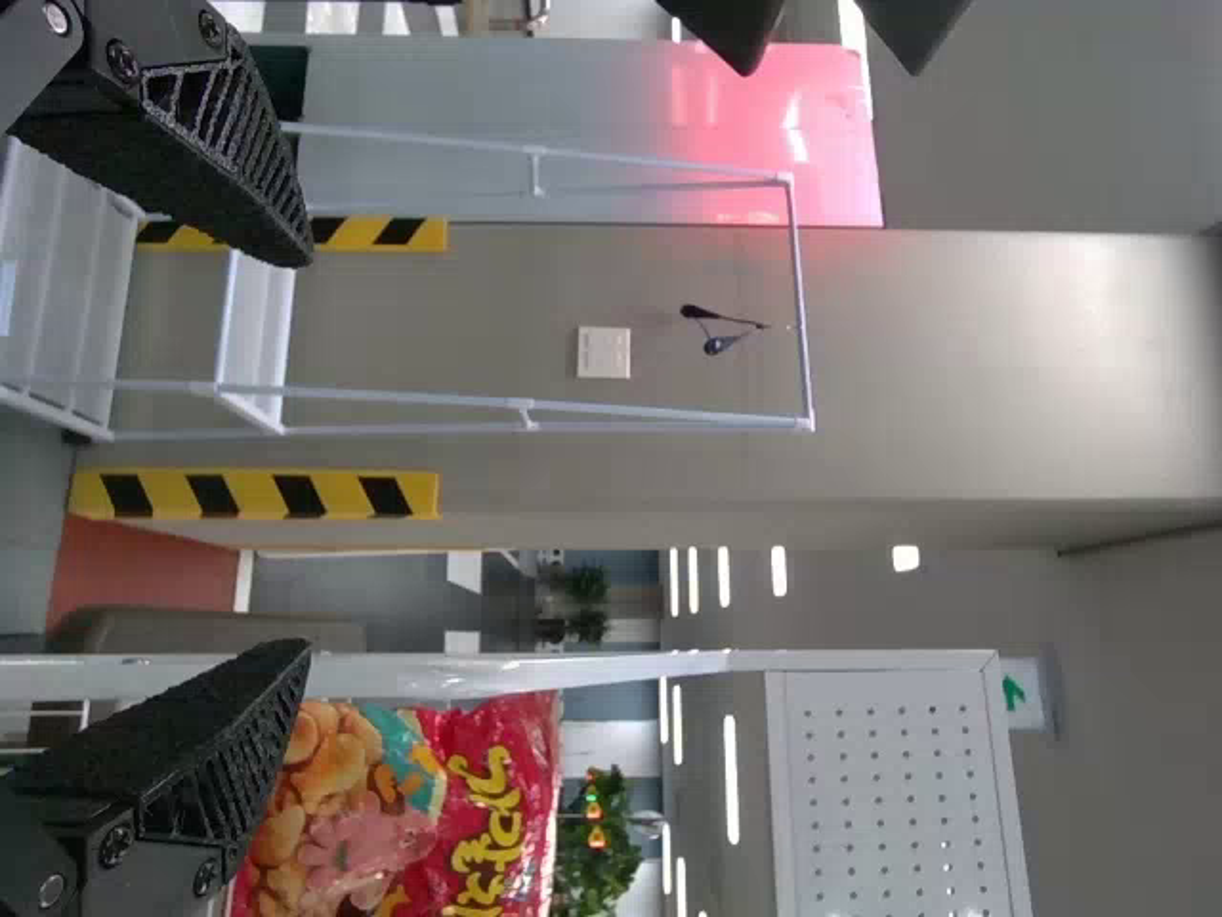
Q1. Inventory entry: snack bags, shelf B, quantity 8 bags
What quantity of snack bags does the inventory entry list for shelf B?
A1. The entry lists 8 bags for shelf B.

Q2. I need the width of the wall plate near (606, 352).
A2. 0.12 metres

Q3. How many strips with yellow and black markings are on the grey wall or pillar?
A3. There are two strips with yellow and black markings.

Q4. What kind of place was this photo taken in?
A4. Indoors, in a large room with grey walls

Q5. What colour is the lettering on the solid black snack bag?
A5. The snack bag is mostly red rather than black, and its large lettering is yellow.

